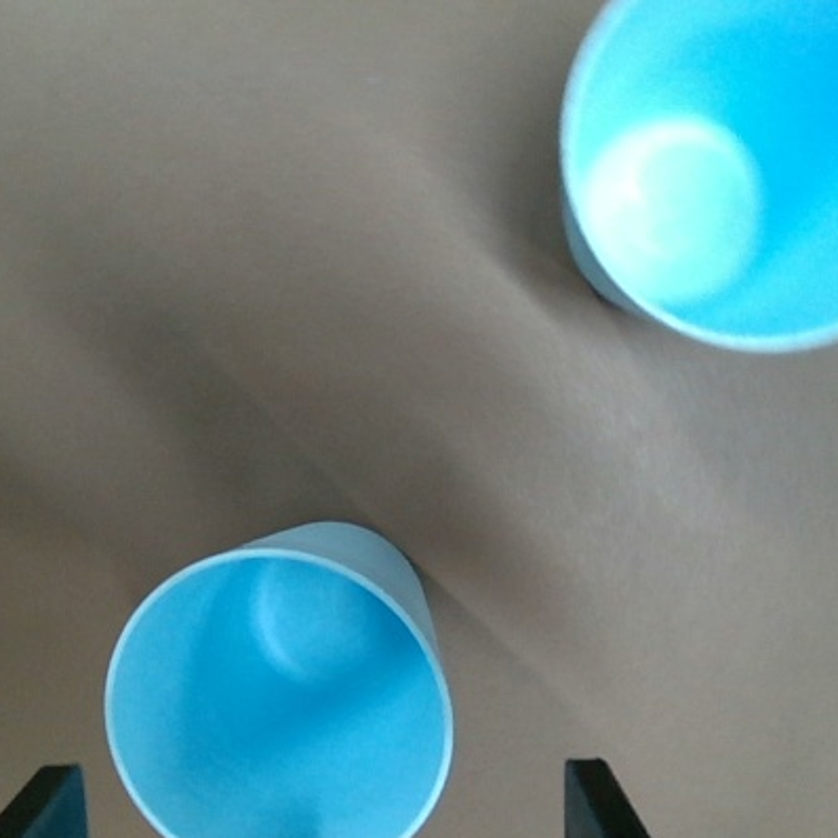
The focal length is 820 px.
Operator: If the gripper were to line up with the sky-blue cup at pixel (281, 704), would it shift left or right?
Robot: left
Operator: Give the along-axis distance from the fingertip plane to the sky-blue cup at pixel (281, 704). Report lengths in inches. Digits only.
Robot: 3
